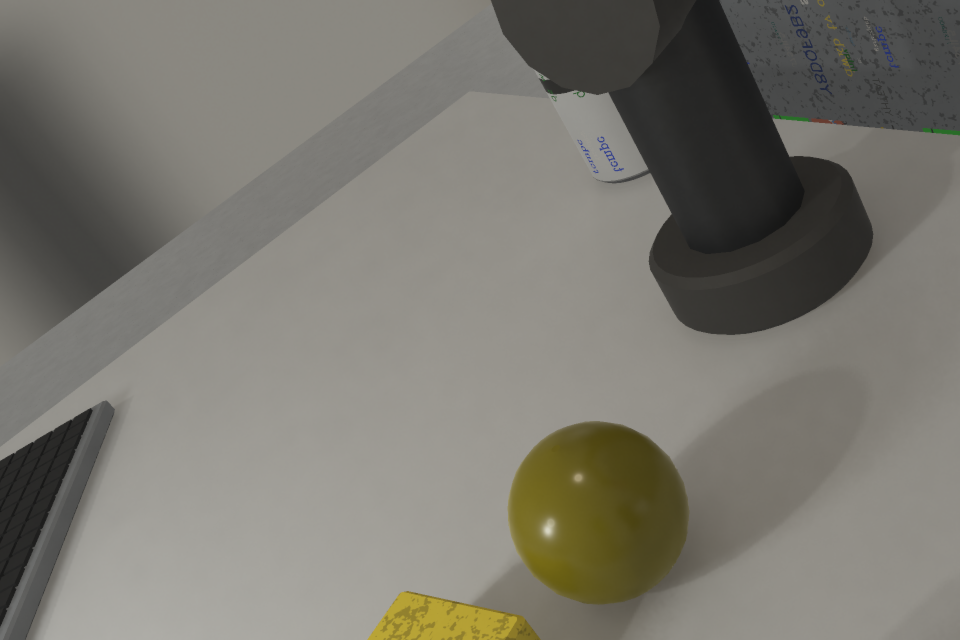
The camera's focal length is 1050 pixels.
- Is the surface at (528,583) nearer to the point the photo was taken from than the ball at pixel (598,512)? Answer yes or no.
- No.
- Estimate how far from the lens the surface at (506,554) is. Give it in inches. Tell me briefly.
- 17.8 inches, roughly.
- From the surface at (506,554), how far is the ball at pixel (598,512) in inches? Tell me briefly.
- 4.1 inches or so.
